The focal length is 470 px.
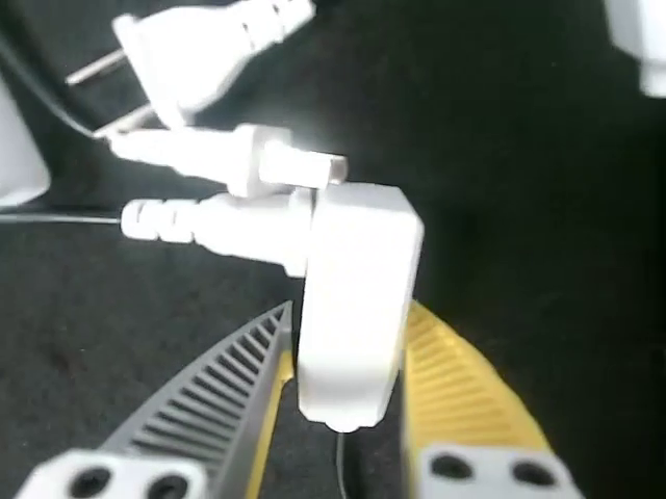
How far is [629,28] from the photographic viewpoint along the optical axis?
85 mm

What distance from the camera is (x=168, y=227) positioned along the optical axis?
111mm

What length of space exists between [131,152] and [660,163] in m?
0.12

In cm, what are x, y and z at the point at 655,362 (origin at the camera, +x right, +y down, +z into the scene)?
(8.6, 3.1, 12.3)

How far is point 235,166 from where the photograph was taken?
0.10m

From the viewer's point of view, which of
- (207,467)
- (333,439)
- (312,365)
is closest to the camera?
(207,467)

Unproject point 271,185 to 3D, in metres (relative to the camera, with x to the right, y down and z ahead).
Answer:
(-0.011, -0.013, 0.102)

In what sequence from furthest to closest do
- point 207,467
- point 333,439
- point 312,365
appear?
point 333,439 → point 312,365 → point 207,467

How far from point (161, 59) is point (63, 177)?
0.143 ft

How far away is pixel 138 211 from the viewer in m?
0.11

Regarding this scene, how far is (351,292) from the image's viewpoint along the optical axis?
0.10 m

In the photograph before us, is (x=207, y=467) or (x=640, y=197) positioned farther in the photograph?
(x=640, y=197)

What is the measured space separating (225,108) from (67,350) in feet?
0.27

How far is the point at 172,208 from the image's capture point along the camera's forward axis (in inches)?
4.37

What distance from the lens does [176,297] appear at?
12.8 centimetres

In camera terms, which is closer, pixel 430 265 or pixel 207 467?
pixel 207 467

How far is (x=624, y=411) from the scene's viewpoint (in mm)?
127

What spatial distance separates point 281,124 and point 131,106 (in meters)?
0.04

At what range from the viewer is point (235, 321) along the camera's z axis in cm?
12.9

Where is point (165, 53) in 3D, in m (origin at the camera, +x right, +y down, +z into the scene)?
(-0.033, -0.040, 0.100)

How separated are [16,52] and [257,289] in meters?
0.08

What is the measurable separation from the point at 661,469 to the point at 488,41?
126mm

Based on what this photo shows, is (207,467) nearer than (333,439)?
Yes
